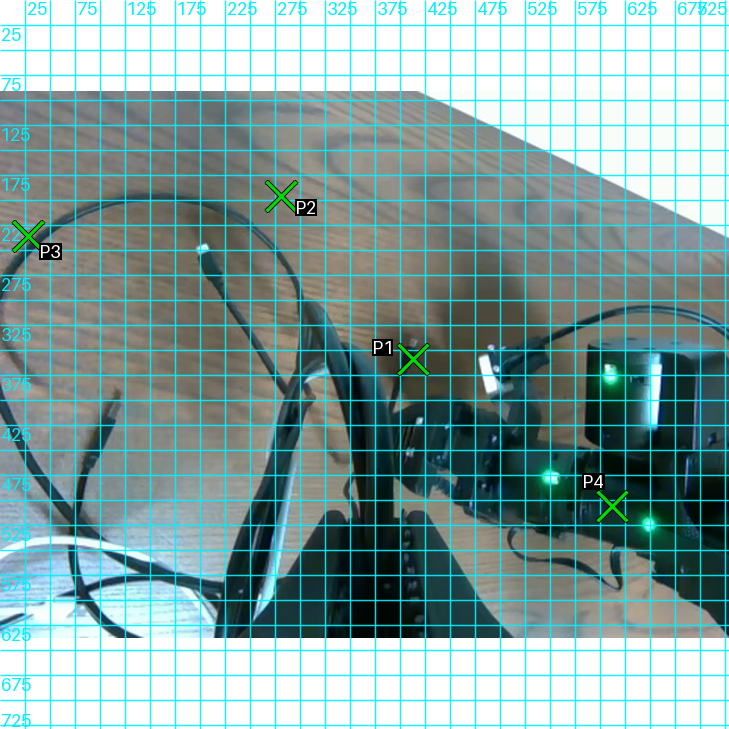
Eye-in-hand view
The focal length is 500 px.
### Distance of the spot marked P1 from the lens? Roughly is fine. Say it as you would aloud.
Four hundred sixty millimetres.

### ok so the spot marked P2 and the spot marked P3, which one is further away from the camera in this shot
The spot marked P2.

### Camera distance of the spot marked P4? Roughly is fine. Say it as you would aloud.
Two hundred seventy-eight millimetres.

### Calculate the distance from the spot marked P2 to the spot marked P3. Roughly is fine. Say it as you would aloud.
One hundred eighty-five millimetres.

